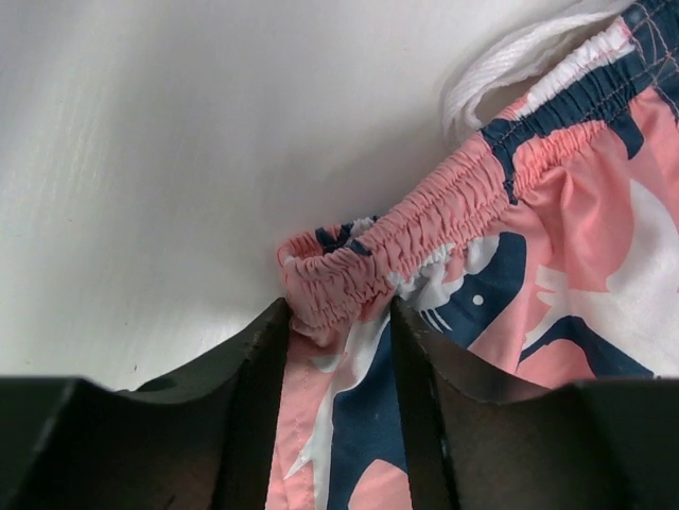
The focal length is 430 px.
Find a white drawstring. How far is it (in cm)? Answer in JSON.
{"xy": [522, 55], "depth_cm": 14.2}
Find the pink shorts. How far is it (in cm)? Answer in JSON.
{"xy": [534, 250], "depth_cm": 14.9}
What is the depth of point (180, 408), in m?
0.062
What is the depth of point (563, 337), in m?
0.157
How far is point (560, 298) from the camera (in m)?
0.155
